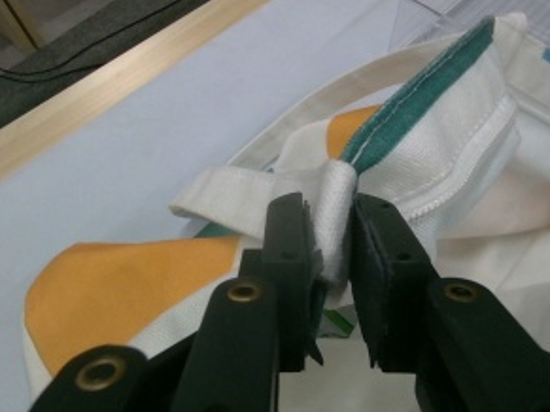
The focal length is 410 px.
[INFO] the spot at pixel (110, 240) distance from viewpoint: 31 centimeters
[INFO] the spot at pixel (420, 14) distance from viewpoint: 33 centimeters
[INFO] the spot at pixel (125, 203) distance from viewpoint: 32 centimeters
